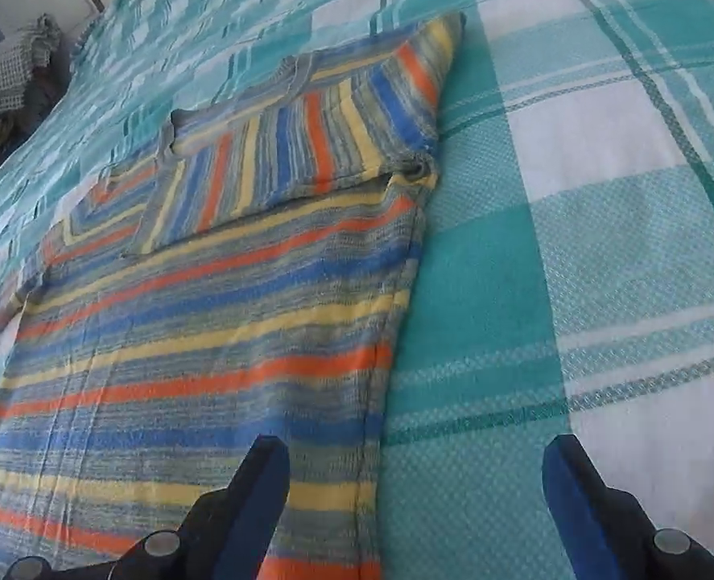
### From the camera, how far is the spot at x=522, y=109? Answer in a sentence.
The distance between the lens and the spot at x=522, y=109 is 23.7 cm.

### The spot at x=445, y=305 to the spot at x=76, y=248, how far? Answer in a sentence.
Between the spot at x=445, y=305 and the spot at x=76, y=248, the distance is 38.3 cm.

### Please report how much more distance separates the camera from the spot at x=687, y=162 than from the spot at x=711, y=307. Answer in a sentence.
Taking the spot at x=711, y=307 as the reference, the spot at x=687, y=162 is farther away by 3.6 cm.

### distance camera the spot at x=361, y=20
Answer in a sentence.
In this image, the depth of the spot at x=361, y=20 is roughly 43.0 cm.

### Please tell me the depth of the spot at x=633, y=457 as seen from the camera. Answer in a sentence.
The distance between the lens and the spot at x=633, y=457 is 12.2 cm.

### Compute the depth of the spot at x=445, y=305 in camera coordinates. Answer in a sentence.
The spot at x=445, y=305 has a depth from the camera of 18.8 cm.

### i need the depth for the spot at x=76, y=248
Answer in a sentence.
The camera sees the spot at x=76, y=248 at a depth of 41.8 cm.

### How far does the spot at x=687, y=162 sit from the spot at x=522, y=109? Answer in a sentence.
Going straight from the spot at x=522, y=109 to the spot at x=687, y=162 covers 9.4 cm.

